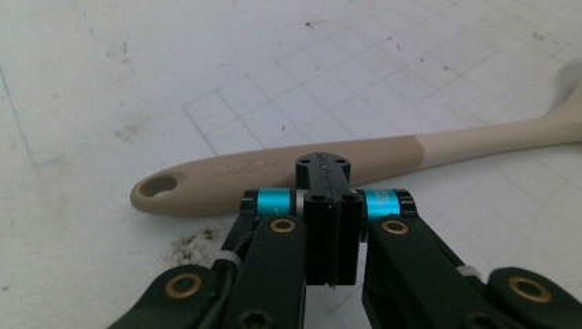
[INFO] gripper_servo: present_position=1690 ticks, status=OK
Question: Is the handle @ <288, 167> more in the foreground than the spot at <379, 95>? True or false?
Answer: true

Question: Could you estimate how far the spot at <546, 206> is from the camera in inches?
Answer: 4.9in

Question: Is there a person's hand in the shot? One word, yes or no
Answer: No

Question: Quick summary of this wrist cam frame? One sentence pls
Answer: A black gripper with blue metallic parts is in front of a beige and brown utensil lying on a scuffed white surface with faint grid lines.

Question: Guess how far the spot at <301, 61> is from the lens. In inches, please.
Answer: 6.9in

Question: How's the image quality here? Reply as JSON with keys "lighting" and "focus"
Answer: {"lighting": "fairly even, slightly dim", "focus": "a bit soft"}

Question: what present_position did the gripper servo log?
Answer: 1690 ticks

